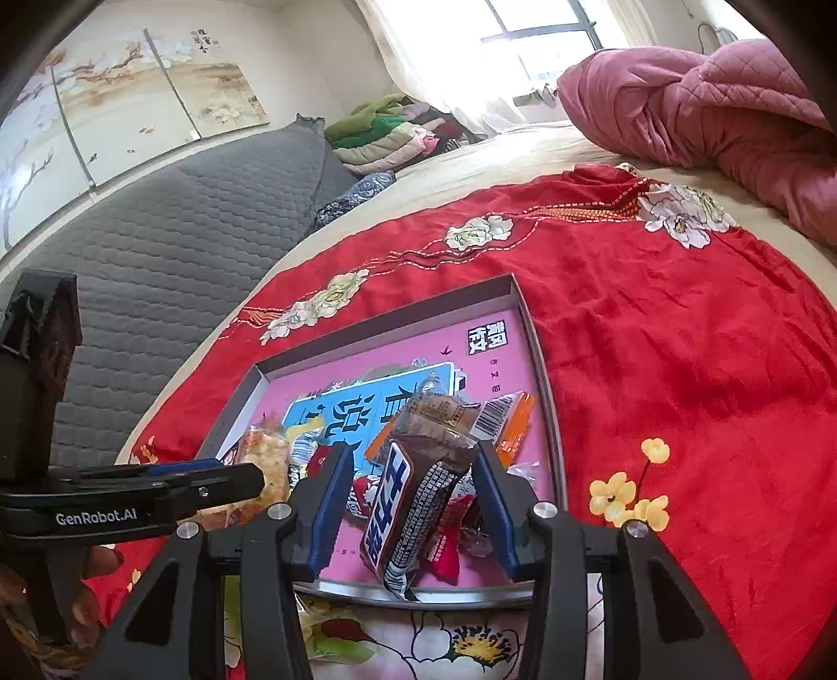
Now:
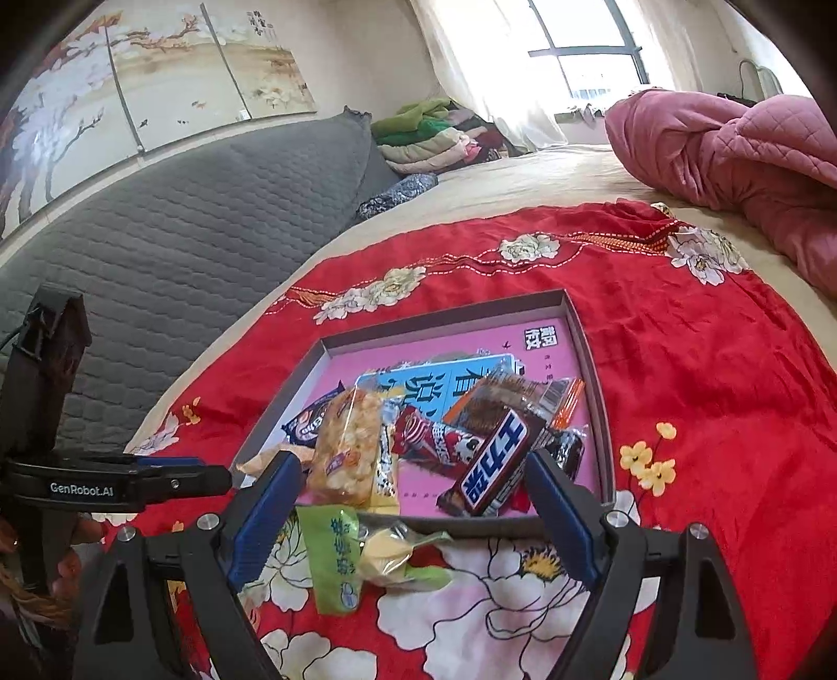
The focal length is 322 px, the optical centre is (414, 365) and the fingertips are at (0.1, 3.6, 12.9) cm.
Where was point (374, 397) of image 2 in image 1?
[278, 436]
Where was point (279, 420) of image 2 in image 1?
[215, 458]
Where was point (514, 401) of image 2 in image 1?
[436, 433]
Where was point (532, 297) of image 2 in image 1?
[476, 288]
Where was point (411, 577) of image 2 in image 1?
[323, 653]
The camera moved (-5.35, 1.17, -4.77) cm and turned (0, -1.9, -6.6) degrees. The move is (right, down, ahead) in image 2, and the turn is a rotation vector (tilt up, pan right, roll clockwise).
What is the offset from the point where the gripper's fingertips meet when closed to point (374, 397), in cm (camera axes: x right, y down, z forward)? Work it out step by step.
Match in image 1: (278, 436)
Lens distortion: too large to triangulate
Depth by eye ≈ 23.3 cm
Right of the camera = (x − centre x) × depth / focal length = (374 − 414) × 23.3 / 322 = -2.9 cm
Down from the camera = (y − centre y) × depth / focal length = (397 − 365) × 23.3 / 322 = 2.3 cm
From the fingertips = (right, down, depth) − fingertips = (-2.9, 2.3, 23.3) − (0.1, 3.6, 12.9) = (-3.0, -1.3, 10.4) cm
Between the fingers? no
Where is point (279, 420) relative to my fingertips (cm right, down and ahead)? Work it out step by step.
Match in image 1: (215, 458)
Lens distortion: too large to triangulate
Depth by eye ≈ 32.0 cm
Right of the camera ≈ -14.6 cm
Down from the camera ≈ 5.8 cm
From the fingertips = (right, down, depth) − fingertips = (-14.6, 5.8, 32.0) − (0.1, 3.6, 12.9) = (-14.7, 2.2, 19.1) cm
Between the fingers? no
